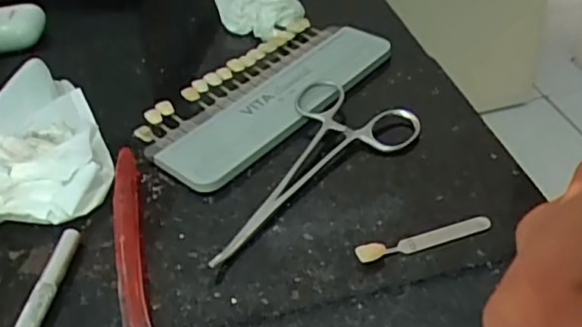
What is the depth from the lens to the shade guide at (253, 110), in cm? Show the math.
Opposite edges: (173, 175), (363, 30)
Real span across the line of sight ≈ 12.9 cm
Apparent span = √((363 − 173)² + (175 − 30)²) = 239 px
Focal length ≈ 600 px
Depth = focal length × real span ÷ apparent span = 600 × 12.9 ÷ 239 = 32.4 cm
